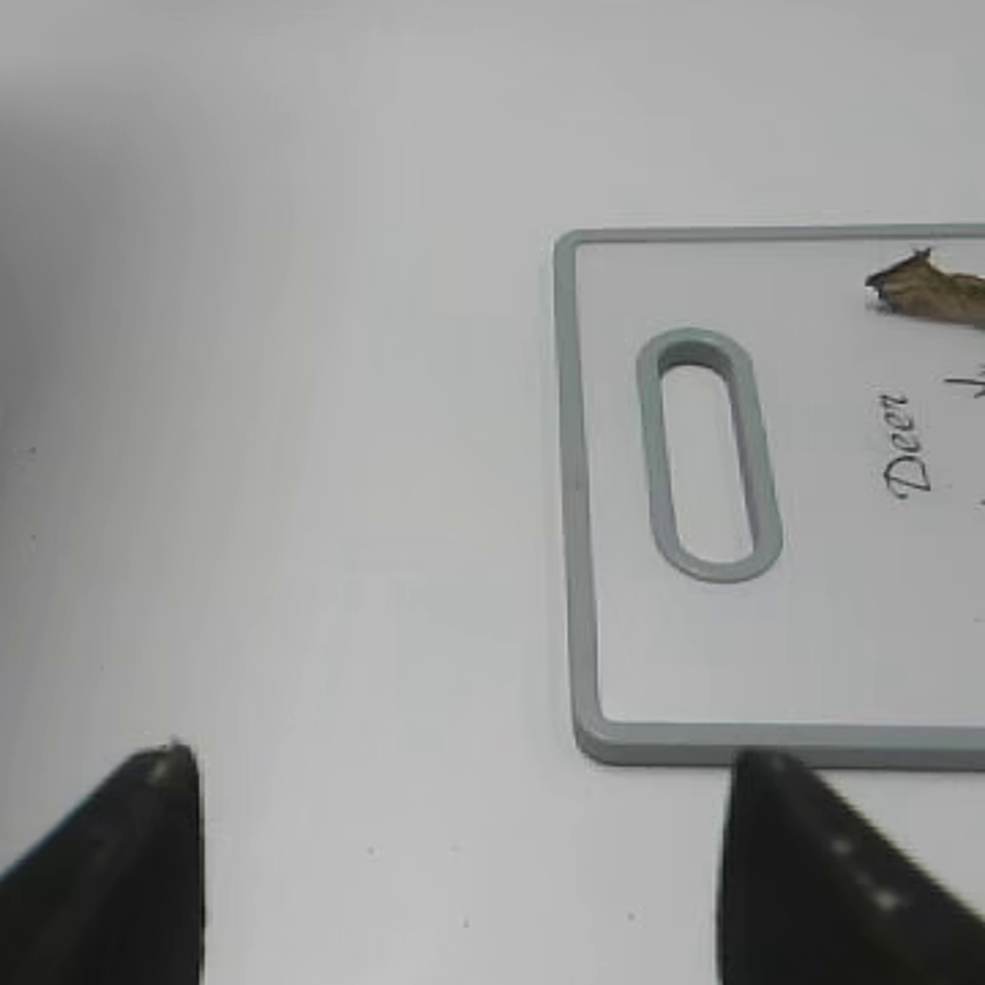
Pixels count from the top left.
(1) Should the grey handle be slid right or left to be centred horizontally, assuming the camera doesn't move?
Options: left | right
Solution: left
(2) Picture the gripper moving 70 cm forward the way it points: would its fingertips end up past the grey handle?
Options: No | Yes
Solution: Yes
